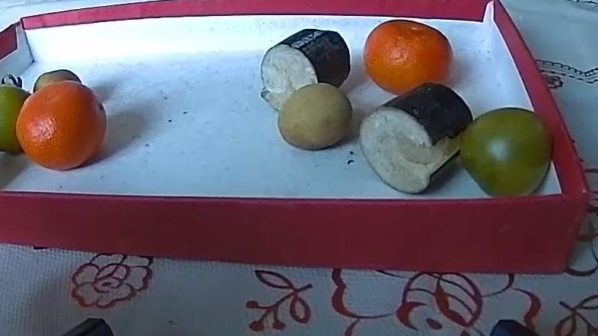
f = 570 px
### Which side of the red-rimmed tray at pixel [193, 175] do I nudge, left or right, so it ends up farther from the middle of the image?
right

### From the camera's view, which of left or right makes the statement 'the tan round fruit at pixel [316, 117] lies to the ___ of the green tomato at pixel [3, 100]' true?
right

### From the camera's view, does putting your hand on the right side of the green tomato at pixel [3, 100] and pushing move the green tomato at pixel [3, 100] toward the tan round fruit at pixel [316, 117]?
no

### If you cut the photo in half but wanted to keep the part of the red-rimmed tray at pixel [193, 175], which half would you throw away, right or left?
right

